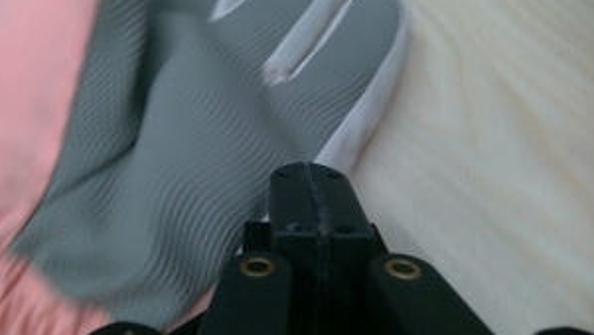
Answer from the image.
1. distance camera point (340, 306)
7.7 centimetres
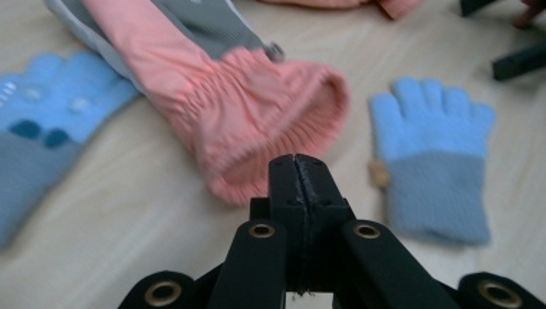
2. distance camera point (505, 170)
21.9 centimetres
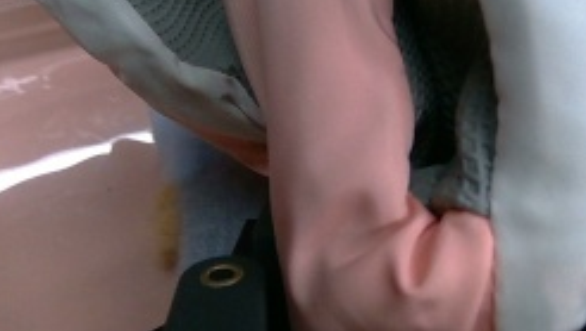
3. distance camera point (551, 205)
6.0 centimetres
